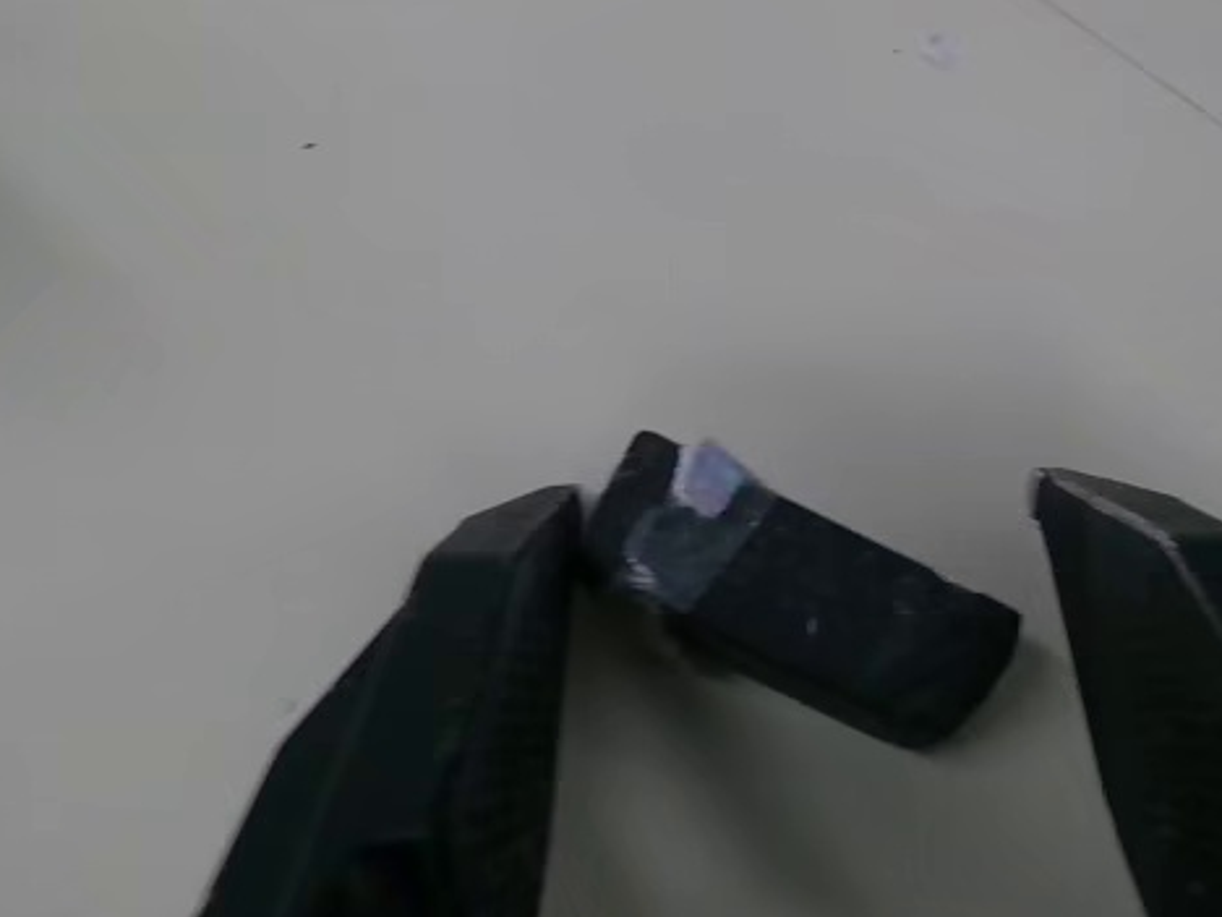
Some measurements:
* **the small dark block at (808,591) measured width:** 0.016 meters.
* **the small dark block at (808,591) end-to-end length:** 0.038 meters.
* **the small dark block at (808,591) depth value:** 0.090 meters.
